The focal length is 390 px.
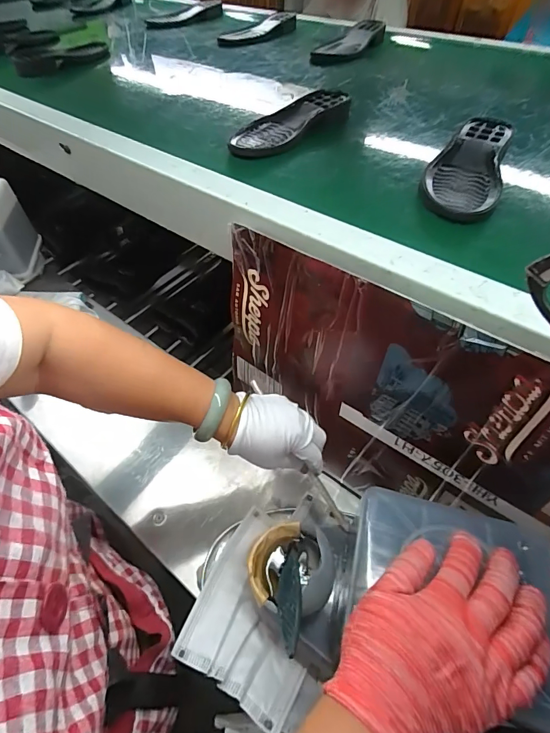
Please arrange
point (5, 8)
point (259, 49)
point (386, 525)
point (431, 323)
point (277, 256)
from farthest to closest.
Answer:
point (5, 8) → point (259, 49) → point (277, 256) → point (386, 525) → point (431, 323)

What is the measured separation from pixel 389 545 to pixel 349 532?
0.391ft

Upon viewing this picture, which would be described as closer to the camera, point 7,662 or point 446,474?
point 7,662

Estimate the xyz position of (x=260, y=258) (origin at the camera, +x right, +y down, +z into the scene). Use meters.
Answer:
(-0.017, -0.115, 0.408)

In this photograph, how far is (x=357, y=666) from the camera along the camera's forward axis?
268 millimetres

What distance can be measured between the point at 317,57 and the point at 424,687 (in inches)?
37.99

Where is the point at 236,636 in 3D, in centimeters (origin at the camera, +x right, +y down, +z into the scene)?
(-4.2, 27.7, 42.2)

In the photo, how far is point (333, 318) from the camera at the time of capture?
0.39m

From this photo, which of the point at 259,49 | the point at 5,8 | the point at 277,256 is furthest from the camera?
the point at 5,8

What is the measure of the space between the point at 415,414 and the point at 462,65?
755mm

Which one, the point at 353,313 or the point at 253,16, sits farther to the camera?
the point at 253,16

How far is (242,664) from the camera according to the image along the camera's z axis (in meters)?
0.40

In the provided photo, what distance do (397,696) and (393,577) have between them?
0.217 ft

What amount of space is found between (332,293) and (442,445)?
0.18m

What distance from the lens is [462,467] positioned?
393 mm

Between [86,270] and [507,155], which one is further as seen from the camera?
[86,270]

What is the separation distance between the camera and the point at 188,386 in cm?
38.8

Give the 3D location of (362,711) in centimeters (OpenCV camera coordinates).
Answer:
(5.0, 20.4, 25.1)

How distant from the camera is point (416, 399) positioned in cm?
37.8

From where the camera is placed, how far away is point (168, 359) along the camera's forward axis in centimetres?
39.1

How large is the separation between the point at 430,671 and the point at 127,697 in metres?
0.23

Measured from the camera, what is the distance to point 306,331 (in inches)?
16.76

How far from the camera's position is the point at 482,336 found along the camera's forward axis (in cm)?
30.2
